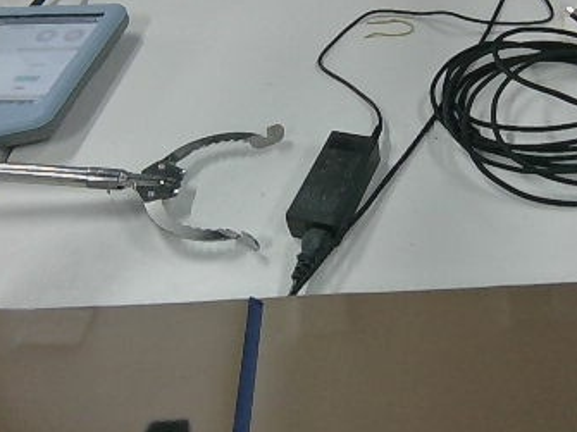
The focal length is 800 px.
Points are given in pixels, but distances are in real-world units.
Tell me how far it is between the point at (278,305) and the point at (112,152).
Roughly 0.321 m

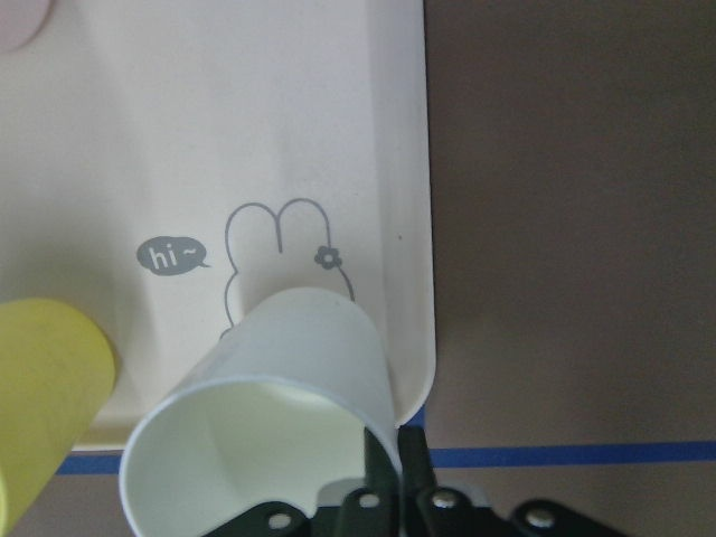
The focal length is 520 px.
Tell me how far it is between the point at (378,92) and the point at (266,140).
Roughly 0.051 m

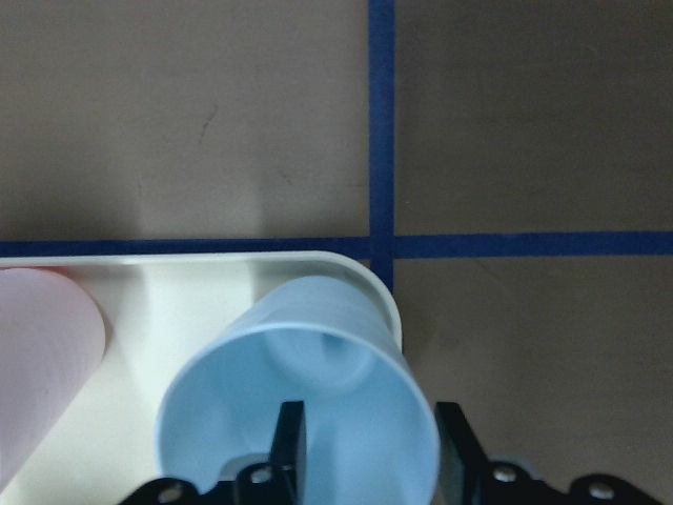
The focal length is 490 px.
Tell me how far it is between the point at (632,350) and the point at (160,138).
Roughly 0.227 m

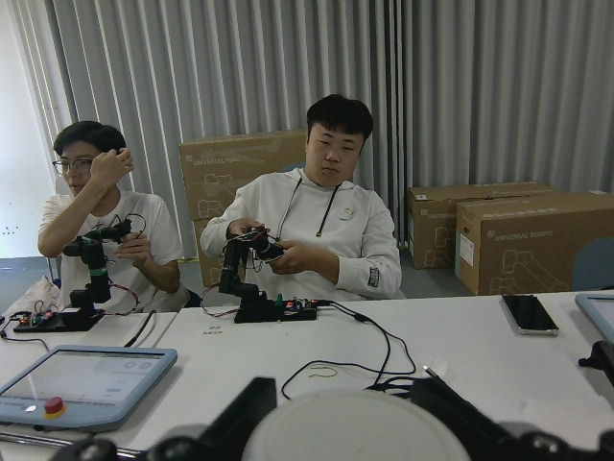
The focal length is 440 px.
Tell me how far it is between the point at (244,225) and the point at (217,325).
Roughly 0.352 m

